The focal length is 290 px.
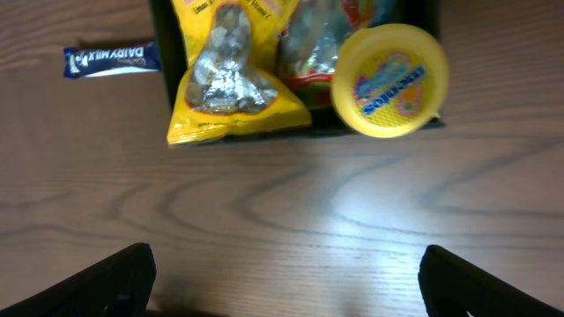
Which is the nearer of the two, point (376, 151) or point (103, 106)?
point (376, 151)

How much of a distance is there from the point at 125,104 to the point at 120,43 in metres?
0.069

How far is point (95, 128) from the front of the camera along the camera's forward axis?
1.205ft

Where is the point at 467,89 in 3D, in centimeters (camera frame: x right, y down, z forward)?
(14.4, -5.5, 22.3)

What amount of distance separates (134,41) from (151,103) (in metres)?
0.069

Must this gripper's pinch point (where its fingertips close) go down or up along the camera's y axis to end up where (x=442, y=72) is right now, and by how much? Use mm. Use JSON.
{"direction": "up", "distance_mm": 73}

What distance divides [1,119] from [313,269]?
0.505m

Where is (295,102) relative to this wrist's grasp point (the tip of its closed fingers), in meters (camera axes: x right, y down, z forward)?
(0.010, -0.076, 0.122)

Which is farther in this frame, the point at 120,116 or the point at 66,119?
the point at 66,119

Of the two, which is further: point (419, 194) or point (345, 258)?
point (345, 258)

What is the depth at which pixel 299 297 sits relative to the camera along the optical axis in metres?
0.325

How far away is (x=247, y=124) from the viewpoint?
21.7cm

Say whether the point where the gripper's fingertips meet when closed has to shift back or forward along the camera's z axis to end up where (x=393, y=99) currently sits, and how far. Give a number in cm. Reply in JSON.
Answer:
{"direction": "forward", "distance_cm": 4.1}

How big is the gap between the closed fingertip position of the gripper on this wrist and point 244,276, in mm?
275

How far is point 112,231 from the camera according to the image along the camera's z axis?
405 millimetres

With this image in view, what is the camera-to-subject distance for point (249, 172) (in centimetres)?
30.7

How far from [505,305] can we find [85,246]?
0.524 metres

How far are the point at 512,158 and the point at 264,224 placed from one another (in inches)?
9.19

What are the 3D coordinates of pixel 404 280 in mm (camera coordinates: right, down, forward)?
(118, 119, 278)

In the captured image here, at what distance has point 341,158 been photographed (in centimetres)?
27.0

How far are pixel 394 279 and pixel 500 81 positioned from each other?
0.198 m

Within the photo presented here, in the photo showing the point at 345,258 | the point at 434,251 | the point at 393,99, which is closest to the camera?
the point at 434,251

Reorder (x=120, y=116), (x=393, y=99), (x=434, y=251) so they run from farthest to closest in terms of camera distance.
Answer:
(x=120, y=116) → (x=393, y=99) → (x=434, y=251)

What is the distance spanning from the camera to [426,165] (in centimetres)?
24.7

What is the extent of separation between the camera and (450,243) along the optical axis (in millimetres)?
255

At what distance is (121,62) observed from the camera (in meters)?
0.298

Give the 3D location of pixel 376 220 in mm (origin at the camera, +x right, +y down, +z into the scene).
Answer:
(88, 59, 273)
